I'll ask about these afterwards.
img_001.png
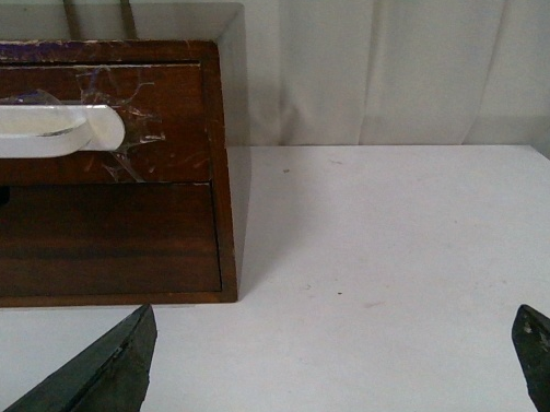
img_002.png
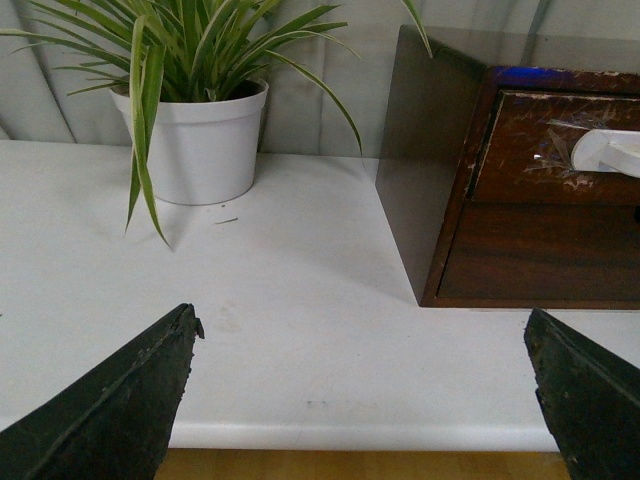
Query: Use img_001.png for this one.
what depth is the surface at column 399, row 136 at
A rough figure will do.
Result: Approximately 67cm
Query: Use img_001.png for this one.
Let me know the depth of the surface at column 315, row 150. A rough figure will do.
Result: Approximately 67cm
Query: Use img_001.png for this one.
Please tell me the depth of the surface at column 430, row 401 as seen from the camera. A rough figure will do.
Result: Approximately 29cm
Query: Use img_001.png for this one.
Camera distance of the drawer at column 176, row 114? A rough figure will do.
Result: Approximately 28cm
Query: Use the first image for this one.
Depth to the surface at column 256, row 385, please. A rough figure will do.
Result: Approximately 31cm
